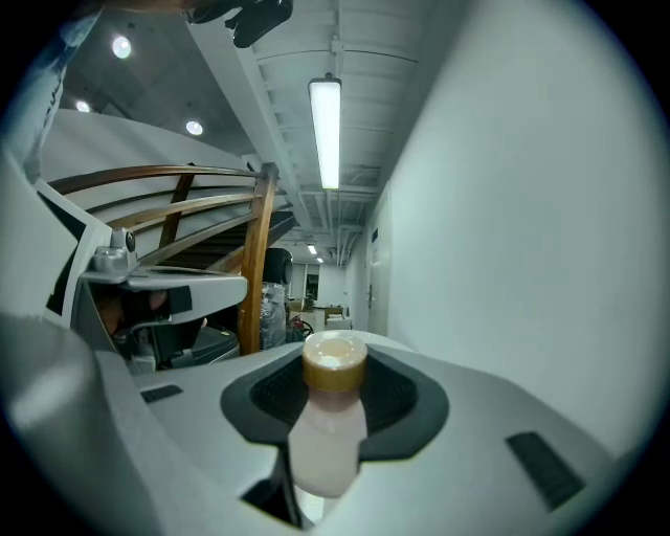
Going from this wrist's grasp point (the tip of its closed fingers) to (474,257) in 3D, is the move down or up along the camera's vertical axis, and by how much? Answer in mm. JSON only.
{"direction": "up", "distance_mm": 83}

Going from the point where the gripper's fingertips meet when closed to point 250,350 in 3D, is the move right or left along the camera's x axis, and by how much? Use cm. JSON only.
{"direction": "left", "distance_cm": 66.6}

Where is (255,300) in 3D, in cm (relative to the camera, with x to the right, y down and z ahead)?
(-64.4, 27.9, 117.4)

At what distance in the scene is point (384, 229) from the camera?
146.3 cm

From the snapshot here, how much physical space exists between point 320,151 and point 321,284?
12.065ft

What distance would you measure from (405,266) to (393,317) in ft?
1.380

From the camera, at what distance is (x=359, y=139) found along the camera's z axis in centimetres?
122.6

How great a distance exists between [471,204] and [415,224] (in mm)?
439

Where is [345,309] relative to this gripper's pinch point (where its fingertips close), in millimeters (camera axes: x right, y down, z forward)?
(280, 1159, 4241)

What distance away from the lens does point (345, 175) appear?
1730mm

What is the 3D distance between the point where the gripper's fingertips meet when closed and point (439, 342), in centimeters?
69.9

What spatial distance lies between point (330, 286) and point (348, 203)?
8.961ft

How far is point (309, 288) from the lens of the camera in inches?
174.76

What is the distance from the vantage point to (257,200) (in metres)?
1.233

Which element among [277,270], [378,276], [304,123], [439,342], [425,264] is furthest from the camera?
[277,270]

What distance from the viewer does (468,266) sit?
0.450m

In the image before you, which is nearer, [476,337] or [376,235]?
[476,337]

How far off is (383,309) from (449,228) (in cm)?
98.6

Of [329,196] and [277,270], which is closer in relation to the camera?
[329,196]

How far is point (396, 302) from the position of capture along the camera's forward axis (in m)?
1.101

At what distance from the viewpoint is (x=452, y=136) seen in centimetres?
44.8

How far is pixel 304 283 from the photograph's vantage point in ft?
14.635

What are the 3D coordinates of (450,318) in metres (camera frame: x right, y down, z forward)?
(0.445, 0.204, 0.521)

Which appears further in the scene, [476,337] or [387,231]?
[387,231]

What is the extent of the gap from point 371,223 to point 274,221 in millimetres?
1300

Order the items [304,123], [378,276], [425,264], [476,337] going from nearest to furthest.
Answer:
[476,337], [425,264], [304,123], [378,276]

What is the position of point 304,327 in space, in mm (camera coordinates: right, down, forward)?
(-510, 966, 2389)
